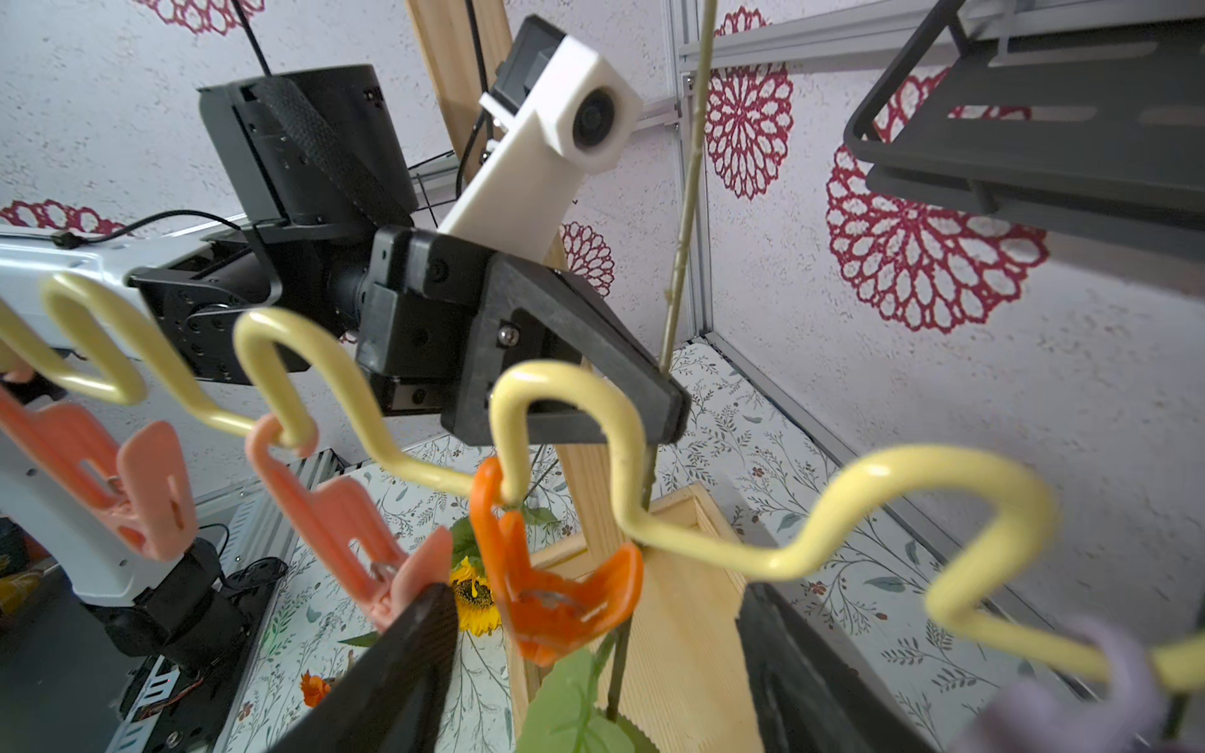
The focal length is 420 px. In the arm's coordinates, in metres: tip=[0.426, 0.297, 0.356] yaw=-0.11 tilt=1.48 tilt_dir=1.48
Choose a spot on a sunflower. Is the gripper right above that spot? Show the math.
Sunflower: at (483, 613)
Going straight down, the gripper lands: below the image
Offset right in the image ≈ -0.186 m
Offset up in the image ≈ 0.197 m
Image right, in the arm's axes = (cos(yaw), sin(yaw)) = (cos(-0.11), sin(-0.11)) = (0.994, -0.110)
Image up, in the arm's axes = (-sin(yaw), cos(yaw)) = (0.110, 0.994)
Move = offset right · image right + offset up · image up = -0.186 · (0.994, -0.110) + 0.197 · (0.110, 0.994) = (-0.163, 0.216) m
New position = tip + move = (0.426, 0.297) + (-0.163, 0.216) = (0.263, 0.513) m
Distance to move = √((-0.163)² + 0.216²) = 0.271 m
Lined up (within 0.02 m)? 0.271 ≥ 0.02, so no
